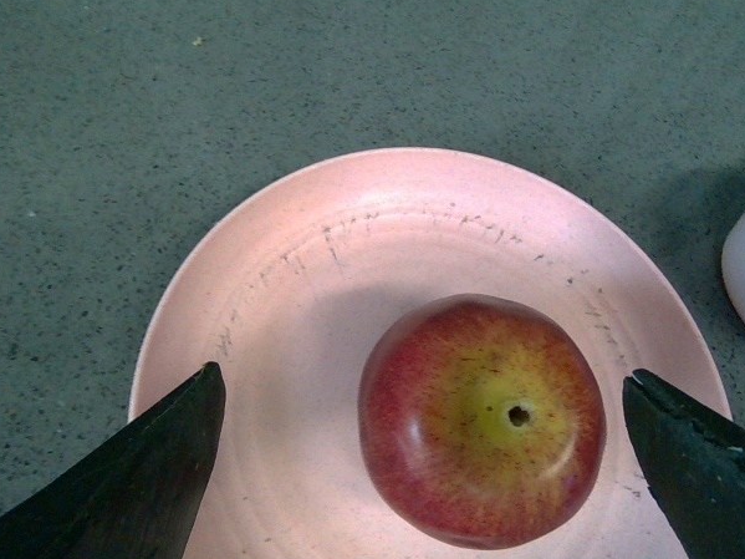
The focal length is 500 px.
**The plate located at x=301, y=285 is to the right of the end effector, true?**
no

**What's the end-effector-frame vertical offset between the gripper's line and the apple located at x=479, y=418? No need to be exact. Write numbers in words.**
down one inch

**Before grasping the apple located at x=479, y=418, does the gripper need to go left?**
no

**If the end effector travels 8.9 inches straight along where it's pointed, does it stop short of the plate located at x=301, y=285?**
no

